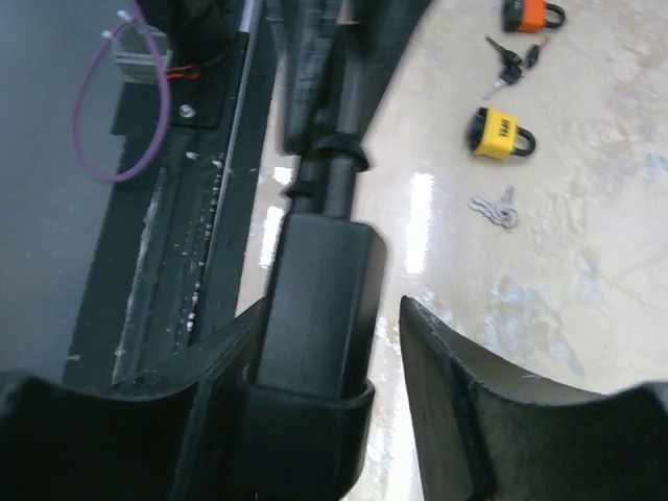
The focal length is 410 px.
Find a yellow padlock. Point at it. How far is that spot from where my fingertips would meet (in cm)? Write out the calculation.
Where the fingertips would meet: pixel (338, 306), depth ≈ 14.9 cm
Yellow padlock: pixel (493, 133), depth ≈ 41.3 cm
Ahead = object depth − fingertip depth = 41.3 − 14.9 = 26.4 cm
Right of the fingertips ≈ 15.4 cm
Down from the fingertips ≈ -14.3 cm
Distance = √(ahead² + right² + down²) = √(26.4² + 15.4² + (-14.3)²) = 33.7 cm
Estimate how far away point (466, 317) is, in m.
0.40
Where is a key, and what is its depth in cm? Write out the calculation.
Position in the image: (508, 77)
Opposite edges: (486, 99), (518, 67)
Apparent span = √((518 − 486)² + (99 − 67)²) = 45 px
True span ≈ 5.2 cm
Depth = focal length × true span / apparent span = 410 × 5.2 / 45 = 47.4 cm
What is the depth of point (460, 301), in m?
0.40
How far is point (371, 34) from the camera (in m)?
0.10
